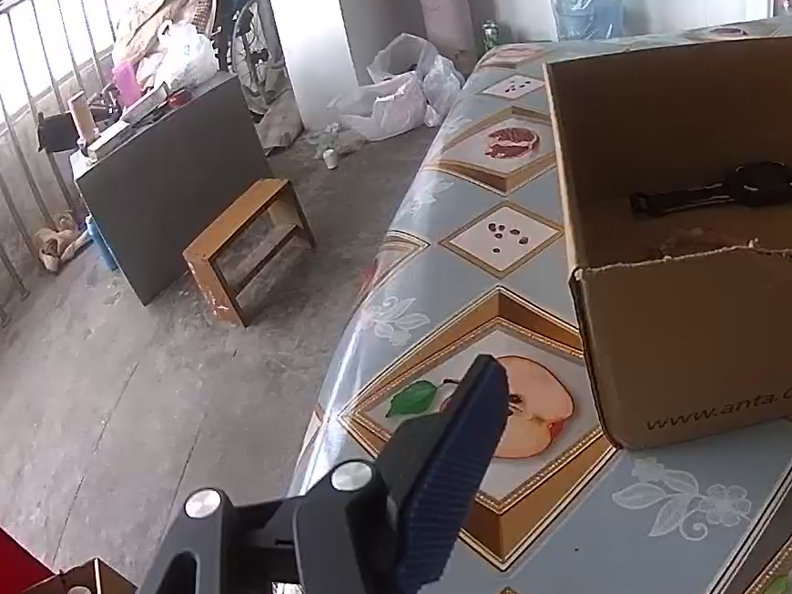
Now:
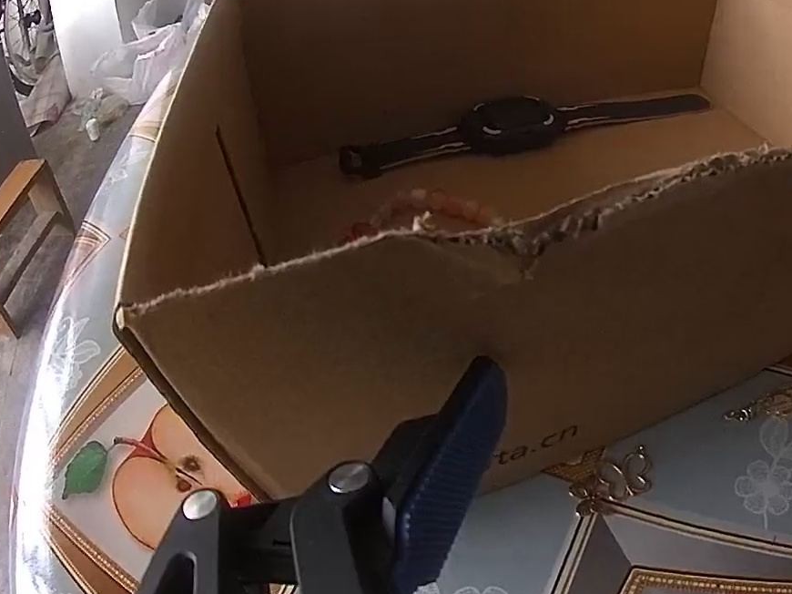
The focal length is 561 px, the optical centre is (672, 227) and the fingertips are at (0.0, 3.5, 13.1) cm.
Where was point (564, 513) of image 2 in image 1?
out of view
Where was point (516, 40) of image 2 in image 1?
[769, 120]
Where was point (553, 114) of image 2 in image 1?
out of view
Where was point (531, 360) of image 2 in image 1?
[789, 336]
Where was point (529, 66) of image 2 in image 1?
[775, 138]
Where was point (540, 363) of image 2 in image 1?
out of view
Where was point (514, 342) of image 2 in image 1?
[783, 322]
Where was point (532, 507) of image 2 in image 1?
[768, 439]
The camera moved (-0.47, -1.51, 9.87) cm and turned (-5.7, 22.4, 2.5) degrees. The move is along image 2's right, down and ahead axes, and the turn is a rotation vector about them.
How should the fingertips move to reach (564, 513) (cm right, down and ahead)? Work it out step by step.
Match in image 1: out of view, so can't triangulate
Estimated depth ≈ 16.1 cm
Right of the camera ≈ -3.4 cm
Down from the camera ≈ 9.2 cm
From the fingertips = (right, down, depth) - fingertips = (-3.4, 9.2, 16.1) - (0.0, 3.5, 13.1) = (-3.4, 5.7, 3.0) cm
Would closing now pinch that exact spot? no
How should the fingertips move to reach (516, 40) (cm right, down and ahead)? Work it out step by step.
Match in image 1: (769, 120)
Lens distortion: too large to triangulate
Estimated depth ≈ 29.6 cm
Right of the camera ≈ -8.8 cm
Down from the camera ≈ -10.5 cm
From the fingertips = (right, down, depth) - fingertips = (-8.8, -10.5, 29.6) - (0.0, 3.5, 13.1) = (-8.8, -14.0, 16.5) cm
Would closing now pinch that exact spot? no
